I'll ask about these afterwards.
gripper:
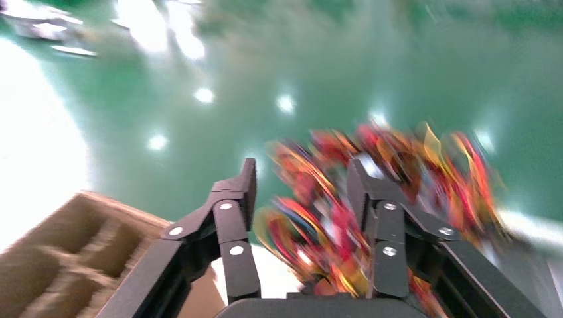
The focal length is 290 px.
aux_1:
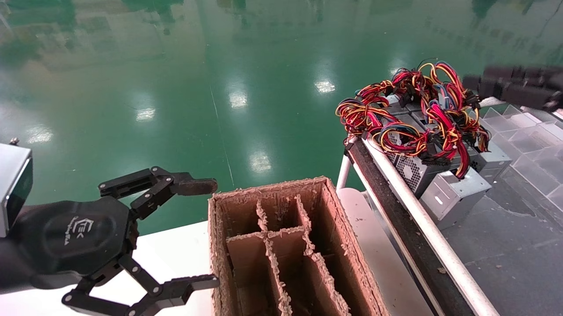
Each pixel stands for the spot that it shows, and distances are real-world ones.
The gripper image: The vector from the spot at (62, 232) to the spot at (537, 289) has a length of 82 cm.
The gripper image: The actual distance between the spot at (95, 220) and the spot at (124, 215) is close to 8 cm.
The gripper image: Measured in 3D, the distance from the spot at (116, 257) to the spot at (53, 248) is 10 cm.
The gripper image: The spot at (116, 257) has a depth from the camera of 48 cm.
